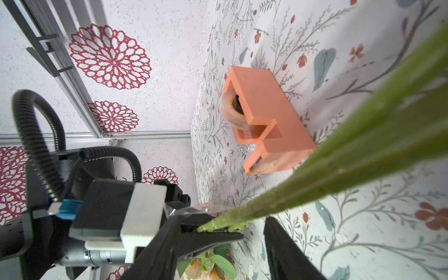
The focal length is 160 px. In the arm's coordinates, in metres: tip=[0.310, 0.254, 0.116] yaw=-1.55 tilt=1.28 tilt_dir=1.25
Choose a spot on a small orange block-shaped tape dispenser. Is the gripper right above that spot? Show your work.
Small orange block-shaped tape dispenser: pixel (276, 158)
Spot straight below the gripper: (344, 199)
Gap right in the picture ≈ -0.030 m
Gap up in the picture ≈ 0.028 m
Picture right, in the arm's axes = (cos(yaw), sin(yaw)) = (cos(-1.55), sin(-1.55)) = (0.021, -1.000)
Picture up, in the arm's axes = (-sin(yaw), cos(yaw)) = (1.000, 0.021)
Move = gap right × picture right + gap up × picture up = -0.030 × (0.021, -1.000) + 0.028 × (1.000, 0.021) = (0.027, 0.031) m
New position = tip + move = (0.310, 0.254) + (0.027, 0.031) = (0.337, 0.285) m
Distance to move = √(0.027² + 0.031²) = 0.041 m
Lined up (within 0.02 m)? 0.041 ≥ 0.02, so no
